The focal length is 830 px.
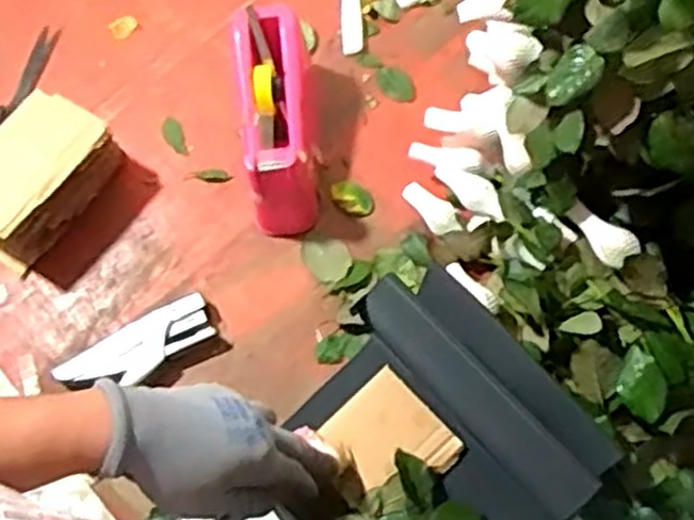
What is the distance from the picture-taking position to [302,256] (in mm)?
807

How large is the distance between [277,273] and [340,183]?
0.113 m

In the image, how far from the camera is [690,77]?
0.549 m

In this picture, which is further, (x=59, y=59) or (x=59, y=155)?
(x=59, y=59)

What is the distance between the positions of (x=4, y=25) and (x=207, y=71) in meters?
0.228

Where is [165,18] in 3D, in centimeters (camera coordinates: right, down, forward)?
(-20.2, -27.0, 92.6)

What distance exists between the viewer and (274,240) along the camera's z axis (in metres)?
0.816

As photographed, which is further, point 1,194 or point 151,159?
point 151,159

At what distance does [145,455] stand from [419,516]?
9.11 inches

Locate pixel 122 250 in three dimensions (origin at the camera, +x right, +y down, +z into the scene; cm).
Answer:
(-22.4, -0.9, 82.7)

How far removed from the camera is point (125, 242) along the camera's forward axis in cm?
83.0

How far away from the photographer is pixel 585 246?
719mm

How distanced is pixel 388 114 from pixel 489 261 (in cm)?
20.4

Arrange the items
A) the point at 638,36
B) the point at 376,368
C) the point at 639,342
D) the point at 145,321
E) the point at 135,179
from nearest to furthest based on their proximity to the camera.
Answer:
the point at 638,36 < the point at 639,342 < the point at 376,368 < the point at 145,321 < the point at 135,179

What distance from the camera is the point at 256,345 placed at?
77.9cm

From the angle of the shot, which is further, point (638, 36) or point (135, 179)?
point (135, 179)

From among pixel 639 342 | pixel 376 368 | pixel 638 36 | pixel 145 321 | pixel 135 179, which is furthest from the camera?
pixel 135 179

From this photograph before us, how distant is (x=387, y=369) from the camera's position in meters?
0.695

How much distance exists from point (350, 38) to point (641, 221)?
0.378 metres

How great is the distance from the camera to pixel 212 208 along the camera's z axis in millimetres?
836

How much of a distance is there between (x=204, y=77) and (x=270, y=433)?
0.459 m

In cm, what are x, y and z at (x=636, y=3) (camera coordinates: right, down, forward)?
(18.2, -16.1, 51.4)

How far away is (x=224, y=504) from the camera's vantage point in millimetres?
549
